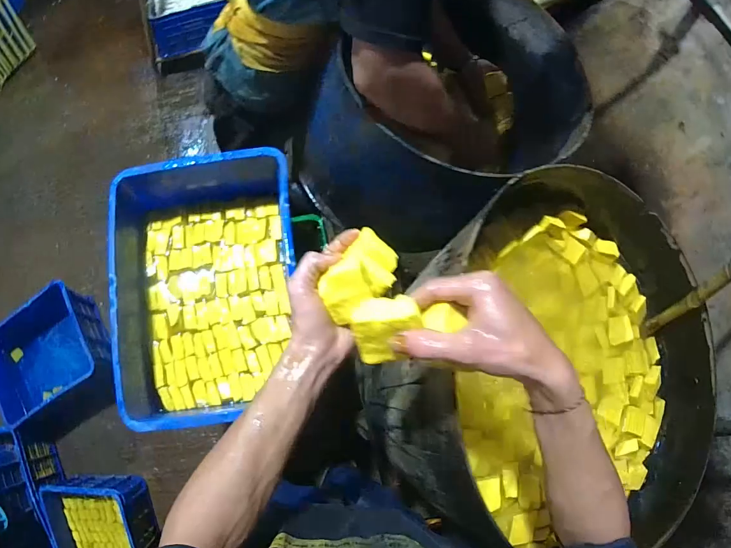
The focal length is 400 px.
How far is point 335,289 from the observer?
36.4cm

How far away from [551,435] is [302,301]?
25.1 centimetres

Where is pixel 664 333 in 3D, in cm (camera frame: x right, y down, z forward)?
(57.2, 11.0, 58.8)

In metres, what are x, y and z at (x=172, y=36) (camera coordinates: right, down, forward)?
(-0.862, -1.055, 1.357)

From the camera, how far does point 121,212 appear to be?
66.0cm

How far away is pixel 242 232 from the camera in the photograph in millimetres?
821

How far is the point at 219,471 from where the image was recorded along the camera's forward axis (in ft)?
0.95

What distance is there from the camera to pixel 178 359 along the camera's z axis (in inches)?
28.57

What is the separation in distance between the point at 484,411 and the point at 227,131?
74.1cm

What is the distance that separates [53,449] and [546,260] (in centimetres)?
167.4

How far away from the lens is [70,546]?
0.82 m

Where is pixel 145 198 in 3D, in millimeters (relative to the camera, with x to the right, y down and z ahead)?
(-446, -155, 700)

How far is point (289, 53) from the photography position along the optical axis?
58.3 centimetres

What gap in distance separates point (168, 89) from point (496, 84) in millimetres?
1432

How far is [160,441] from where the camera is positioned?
1.19m

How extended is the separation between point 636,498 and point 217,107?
1145 millimetres

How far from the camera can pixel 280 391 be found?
0.34 metres
